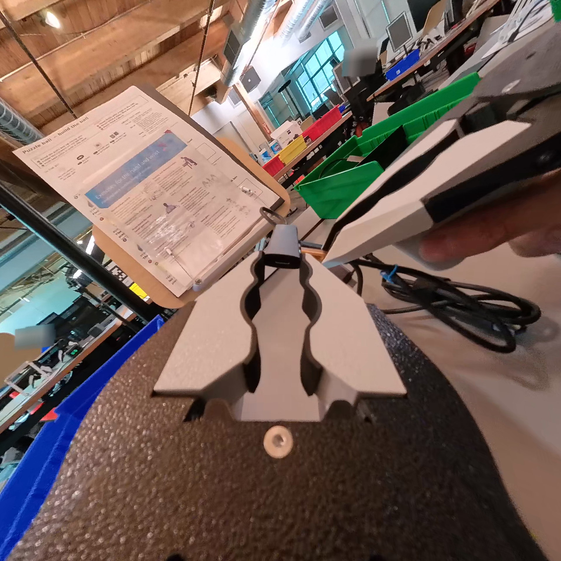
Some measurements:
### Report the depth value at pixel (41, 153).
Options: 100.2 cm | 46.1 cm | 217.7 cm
46.1 cm

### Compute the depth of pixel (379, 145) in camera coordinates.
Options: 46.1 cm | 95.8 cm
46.1 cm

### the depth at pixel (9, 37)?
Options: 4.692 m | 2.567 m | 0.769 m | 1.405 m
2.567 m

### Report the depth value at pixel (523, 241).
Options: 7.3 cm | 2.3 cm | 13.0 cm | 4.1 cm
13.0 cm

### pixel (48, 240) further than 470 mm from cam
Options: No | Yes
Yes

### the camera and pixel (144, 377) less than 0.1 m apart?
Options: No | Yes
Yes

